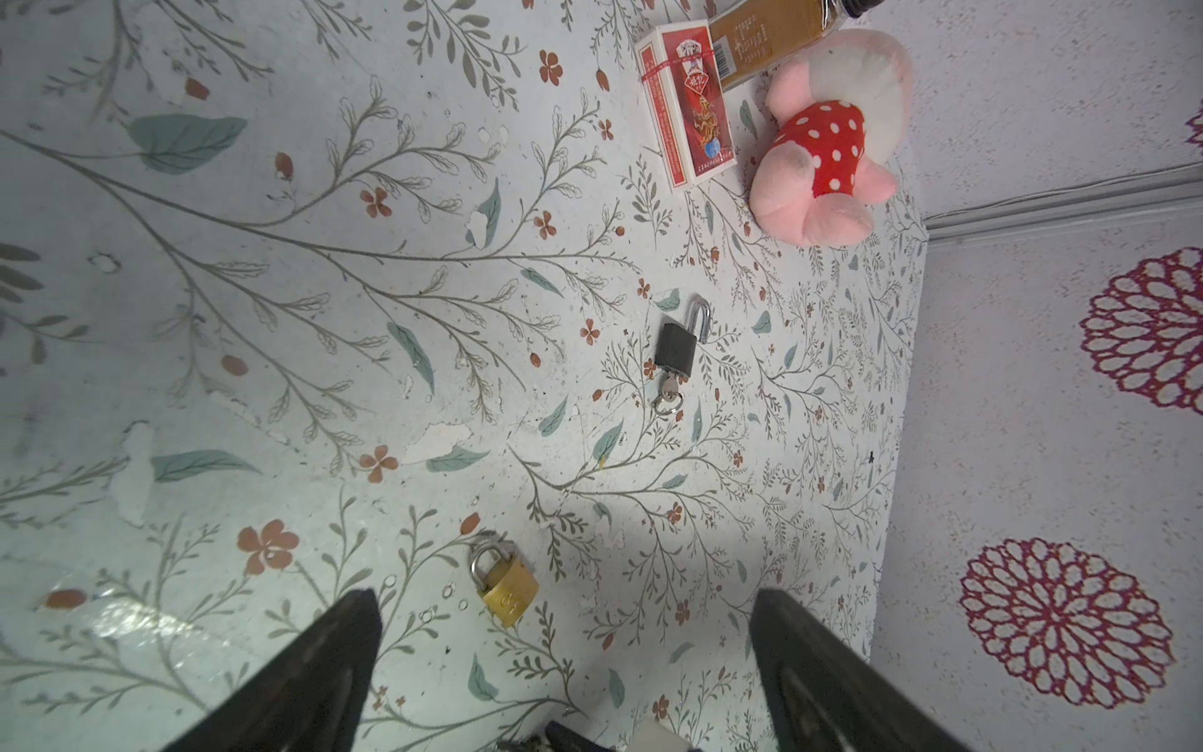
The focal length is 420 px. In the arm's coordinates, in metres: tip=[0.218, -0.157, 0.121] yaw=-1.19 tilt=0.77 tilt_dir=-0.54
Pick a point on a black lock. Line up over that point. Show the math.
Black lock: at (678, 343)
Spot straight below the gripper: (399, 488)
Gap right in the picture ≈ 0.181 m
Gap up in the picture ≈ 0.063 m
Picture right, in the arm's axes = (cos(yaw), sin(yaw)) = (cos(-1.19), sin(-1.19)) = (0.372, -0.928)
Picture up, in the arm's axes = (-sin(yaw), cos(yaw)) = (0.928, 0.372)
Move = gap right * picture right + gap up * picture up = 0.181 * (0.372, -0.928) + 0.063 * (0.928, 0.372) = (0.126, -0.145) m
Target = tip + move = (0.218, -0.157) + (0.126, -0.145) = (0.344, -0.302) m
Length of the move = sqrt(0.126^2 + (-0.145)^2) = 0.192 m
Lined up to begin with (within 0.02 m)? 0.192 >= 0.02, so no
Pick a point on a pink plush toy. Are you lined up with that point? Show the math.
Pink plush toy: at (841, 89)
Spot straight below the gripper: (399, 488)
Gap right in the picture ≈ 0.322 m
Gap up in the picture ≈ 0.252 m
Picture right, in the arm's axes = (cos(yaw), sin(yaw)) = (cos(-1.19), sin(-1.19)) = (0.372, -0.928)
Picture up, in the arm's axes = (-sin(yaw), cos(yaw)) = (0.928, 0.372)
Move = gap right * picture right + gap up * picture up = 0.322 * (0.372, -0.928) + 0.252 * (0.928, 0.372) = (0.354, -0.205) m
Target = tip + move = (0.218, -0.157) + (0.354, -0.205) = (0.572, -0.362) m
Length of the move = sqrt(0.354^2 + (-0.205)^2) = 0.409 m
Lined up (within 0.02 m)? 0.409 >= 0.02, so no
